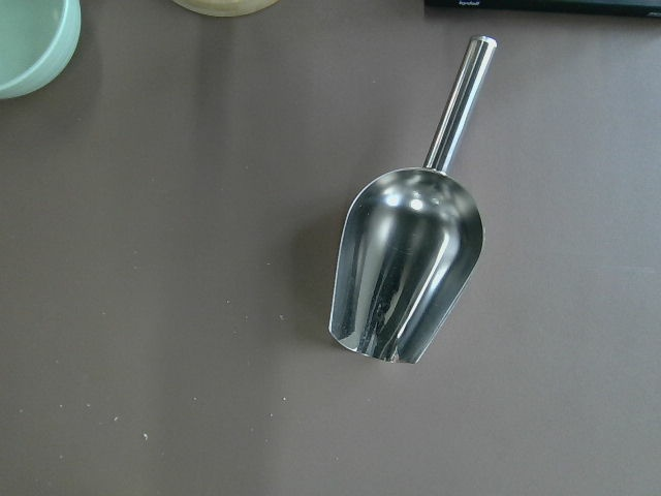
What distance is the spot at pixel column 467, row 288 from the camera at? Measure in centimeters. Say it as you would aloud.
thirty-seven centimetres
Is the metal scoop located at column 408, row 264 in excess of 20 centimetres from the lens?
yes
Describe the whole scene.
A shiny metal scoop with a straight handle lies on a brownish-grey surface dotted with a few pale specks. Part of a pale green bowl shows in the top left corner, with the edge of a yellowish rounded object nearby. A black object with small pale lettering is cut off at the top right.
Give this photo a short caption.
Shiny metal scoop on a tabletop
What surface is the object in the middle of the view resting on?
It is lying on a plain brownish-grey surface.
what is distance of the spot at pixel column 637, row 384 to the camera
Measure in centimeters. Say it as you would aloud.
thirty-six centimetres
